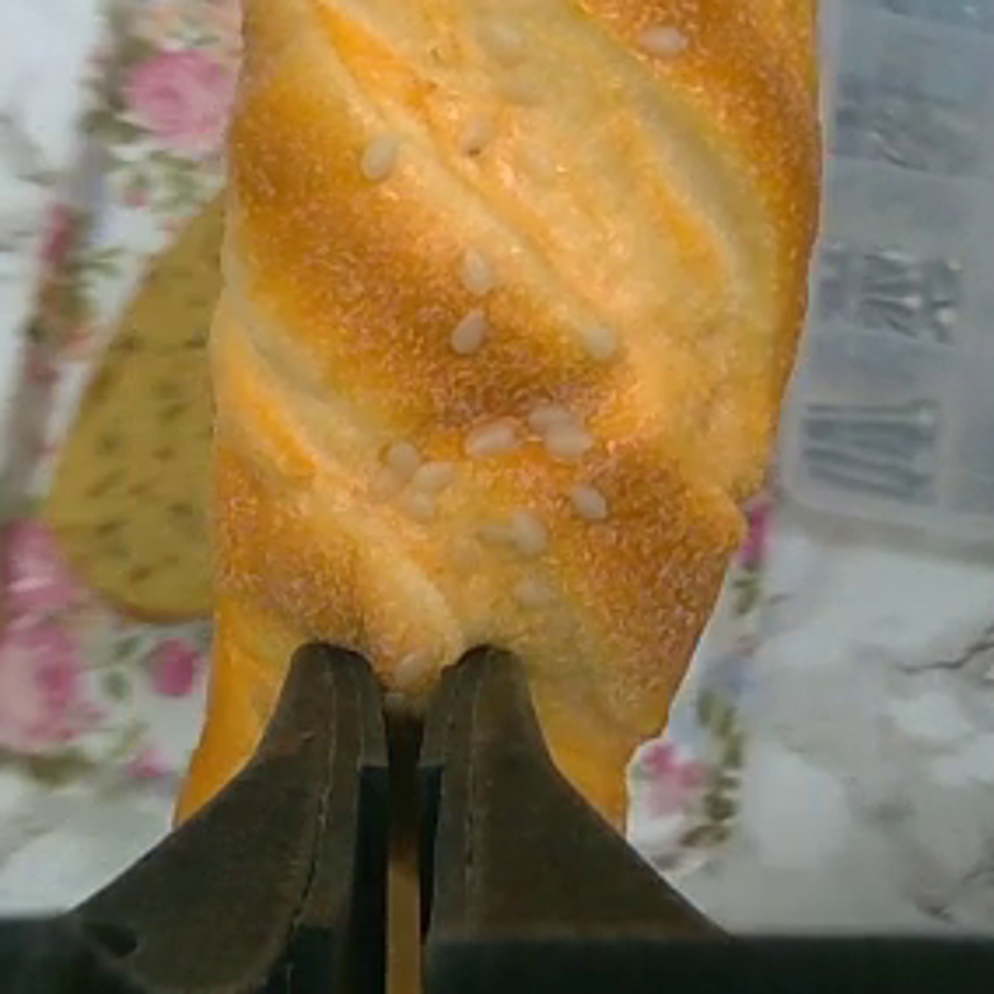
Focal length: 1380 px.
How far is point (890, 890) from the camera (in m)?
0.387
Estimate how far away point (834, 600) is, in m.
0.405
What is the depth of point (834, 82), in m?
0.414
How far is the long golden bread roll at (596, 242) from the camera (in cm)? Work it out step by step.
Physical size ≈ 5.8 cm
Edges: (229, 220), (805, 255)
Apparent size = √((805 − 229)² + (255 − 220)²) = 577 px
Depth = focal length × physical size / apparent size = 1380 × 5.8 / 577 = 13.9 cm
